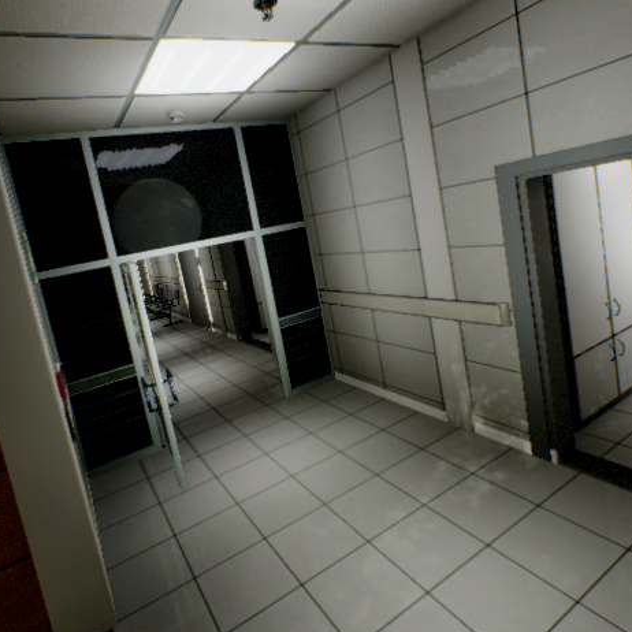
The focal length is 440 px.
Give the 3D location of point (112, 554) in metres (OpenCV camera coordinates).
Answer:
(-1.46, 1.68, 3.22)

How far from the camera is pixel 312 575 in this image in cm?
278

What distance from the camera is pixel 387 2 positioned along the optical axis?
8.39 feet

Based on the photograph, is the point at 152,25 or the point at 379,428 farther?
the point at 379,428

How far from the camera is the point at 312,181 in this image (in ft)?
16.4

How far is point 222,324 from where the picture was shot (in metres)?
9.12

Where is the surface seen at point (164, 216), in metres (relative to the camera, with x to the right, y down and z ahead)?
(-1.60, -1.05, 4.42)

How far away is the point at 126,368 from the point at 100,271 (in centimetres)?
101

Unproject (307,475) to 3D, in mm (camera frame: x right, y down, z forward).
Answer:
(-90, 1299, 3783)

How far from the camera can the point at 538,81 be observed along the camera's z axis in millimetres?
2685

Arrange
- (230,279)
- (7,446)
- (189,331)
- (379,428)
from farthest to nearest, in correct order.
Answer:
(189,331) > (230,279) > (379,428) > (7,446)

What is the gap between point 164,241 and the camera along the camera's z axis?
4.45m

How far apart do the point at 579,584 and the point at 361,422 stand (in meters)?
2.26

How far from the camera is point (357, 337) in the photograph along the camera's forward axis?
16.8 feet

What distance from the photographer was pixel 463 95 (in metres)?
3.12

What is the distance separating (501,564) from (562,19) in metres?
3.12

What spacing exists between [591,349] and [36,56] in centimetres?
444

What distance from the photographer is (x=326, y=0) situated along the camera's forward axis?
2377 mm

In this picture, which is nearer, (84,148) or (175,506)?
(175,506)

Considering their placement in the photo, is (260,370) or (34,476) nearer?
(34,476)

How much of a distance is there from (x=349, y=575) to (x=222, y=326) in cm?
689

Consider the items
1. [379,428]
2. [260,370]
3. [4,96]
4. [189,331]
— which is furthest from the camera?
[189,331]

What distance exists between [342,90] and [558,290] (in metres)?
2.65
